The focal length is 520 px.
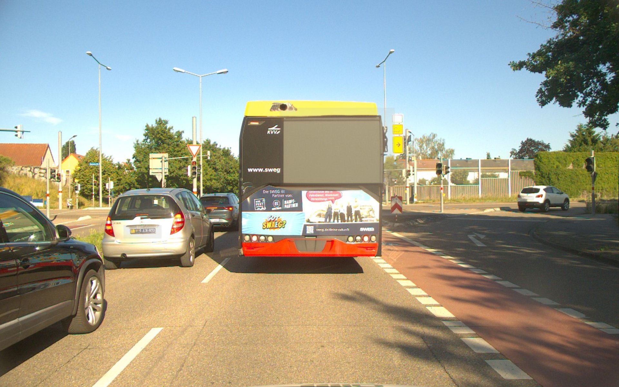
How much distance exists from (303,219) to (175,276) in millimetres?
2621

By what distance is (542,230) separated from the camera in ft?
61.6

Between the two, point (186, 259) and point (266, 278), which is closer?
point (266, 278)

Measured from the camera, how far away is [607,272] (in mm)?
10265

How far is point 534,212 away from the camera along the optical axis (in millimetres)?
31746

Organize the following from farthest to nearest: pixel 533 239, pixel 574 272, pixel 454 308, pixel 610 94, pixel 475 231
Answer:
pixel 475 231 → pixel 533 239 → pixel 610 94 → pixel 574 272 → pixel 454 308

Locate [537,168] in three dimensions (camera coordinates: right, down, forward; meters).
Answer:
(28.37, -2.69, 66.35)

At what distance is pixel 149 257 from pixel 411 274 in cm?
522

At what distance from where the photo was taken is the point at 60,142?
43.9m

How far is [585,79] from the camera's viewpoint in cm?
1350

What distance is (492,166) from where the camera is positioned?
65833 mm

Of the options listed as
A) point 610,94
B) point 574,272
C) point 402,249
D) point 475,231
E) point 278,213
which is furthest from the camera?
point 475,231

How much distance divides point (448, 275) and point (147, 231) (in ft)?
19.2

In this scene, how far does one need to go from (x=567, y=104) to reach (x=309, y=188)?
8.87 meters

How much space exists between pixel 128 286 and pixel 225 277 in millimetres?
1605

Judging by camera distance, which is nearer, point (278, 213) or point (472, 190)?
point (278, 213)

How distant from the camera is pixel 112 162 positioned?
69516 mm

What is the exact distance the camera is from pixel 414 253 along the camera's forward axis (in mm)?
13109

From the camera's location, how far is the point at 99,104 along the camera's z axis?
44.2 metres

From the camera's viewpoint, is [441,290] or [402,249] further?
[402,249]

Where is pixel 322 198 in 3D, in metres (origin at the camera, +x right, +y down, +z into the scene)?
(0.15, 0.14, 9.47)

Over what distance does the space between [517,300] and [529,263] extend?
14.4 ft

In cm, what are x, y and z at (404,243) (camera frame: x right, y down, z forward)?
(270, 151, 1572)
